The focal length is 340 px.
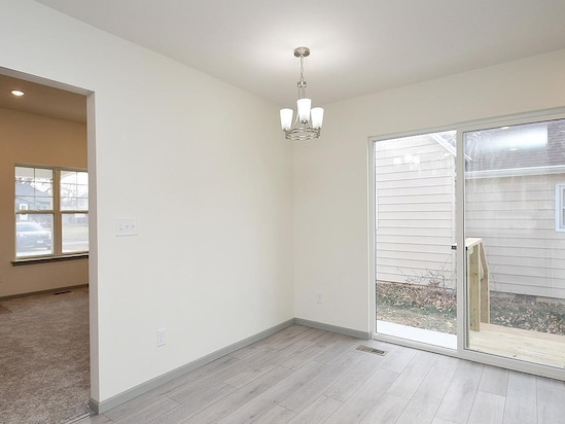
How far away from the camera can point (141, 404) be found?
2.44 metres

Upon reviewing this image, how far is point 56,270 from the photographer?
582 centimetres

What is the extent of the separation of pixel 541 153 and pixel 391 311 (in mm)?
2136

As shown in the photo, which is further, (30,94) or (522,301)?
(30,94)

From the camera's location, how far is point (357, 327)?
3890 mm

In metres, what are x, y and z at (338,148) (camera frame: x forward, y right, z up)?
(4.06, 0.64, 0.74)

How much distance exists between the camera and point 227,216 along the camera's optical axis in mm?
3486

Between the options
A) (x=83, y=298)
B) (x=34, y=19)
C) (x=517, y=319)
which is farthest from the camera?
(x=83, y=298)

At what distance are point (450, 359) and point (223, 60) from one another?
11.4ft

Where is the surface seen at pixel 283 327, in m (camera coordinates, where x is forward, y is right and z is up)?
(4.19, 0.01, -1.43)

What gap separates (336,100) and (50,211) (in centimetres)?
518

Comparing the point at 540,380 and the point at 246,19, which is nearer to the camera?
the point at 246,19

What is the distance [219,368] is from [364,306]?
5.68ft

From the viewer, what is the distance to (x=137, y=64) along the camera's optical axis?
8.74 feet

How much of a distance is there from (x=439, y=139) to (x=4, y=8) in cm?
369

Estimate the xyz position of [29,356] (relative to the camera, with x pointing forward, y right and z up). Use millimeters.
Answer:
(3223, -2503, -1428)

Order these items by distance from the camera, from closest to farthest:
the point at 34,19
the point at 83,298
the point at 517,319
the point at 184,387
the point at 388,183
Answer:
the point at 34,19 → the point at 184,387 → the point at 517,319 → the point at 388,183 → the point at 83,298

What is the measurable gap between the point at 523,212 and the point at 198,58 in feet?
10.4

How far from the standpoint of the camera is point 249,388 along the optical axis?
2.71 metres

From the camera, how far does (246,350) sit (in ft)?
11.5

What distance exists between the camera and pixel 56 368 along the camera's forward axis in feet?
9.75

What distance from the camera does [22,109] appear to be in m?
5.24

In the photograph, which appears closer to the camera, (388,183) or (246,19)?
(246,19)
